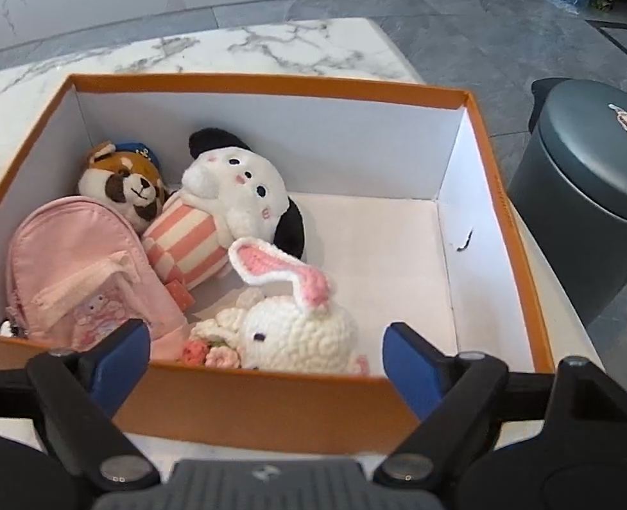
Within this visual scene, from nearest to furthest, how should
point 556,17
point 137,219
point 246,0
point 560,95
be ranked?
point 137,219 < point 560,95 < point 246,0 < point 556,17

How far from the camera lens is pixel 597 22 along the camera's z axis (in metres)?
1.702

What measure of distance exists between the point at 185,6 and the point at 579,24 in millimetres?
1602

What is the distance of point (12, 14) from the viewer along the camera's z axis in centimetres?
120.8

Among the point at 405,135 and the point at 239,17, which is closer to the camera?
the point at 405,135

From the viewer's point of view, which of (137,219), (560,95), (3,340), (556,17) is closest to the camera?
(3,340)

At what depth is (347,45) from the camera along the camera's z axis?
561mm

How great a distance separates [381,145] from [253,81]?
10.7 cm

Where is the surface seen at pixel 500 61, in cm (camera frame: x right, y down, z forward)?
(60.9, -59.8, 136.6)

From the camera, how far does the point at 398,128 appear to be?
1.113 ft

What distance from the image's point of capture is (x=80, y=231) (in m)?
0.253

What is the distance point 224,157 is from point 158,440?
0.619 ft

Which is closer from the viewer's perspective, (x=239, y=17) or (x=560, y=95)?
(x=560, y=95)

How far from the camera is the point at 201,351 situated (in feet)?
0.797

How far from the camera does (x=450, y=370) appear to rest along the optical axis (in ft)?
0.328

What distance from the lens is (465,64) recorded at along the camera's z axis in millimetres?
1331

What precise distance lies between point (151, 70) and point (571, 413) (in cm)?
55.1

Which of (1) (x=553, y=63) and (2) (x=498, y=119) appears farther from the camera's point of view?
(1) (x=553, y=63)

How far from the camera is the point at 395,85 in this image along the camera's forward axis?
0.310m

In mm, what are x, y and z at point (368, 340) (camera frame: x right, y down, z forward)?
(37, 58, 322)

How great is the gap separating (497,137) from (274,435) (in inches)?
42.98

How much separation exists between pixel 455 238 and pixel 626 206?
291 millimetres

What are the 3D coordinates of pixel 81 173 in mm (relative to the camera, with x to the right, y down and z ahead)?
(-179, -61, 338)
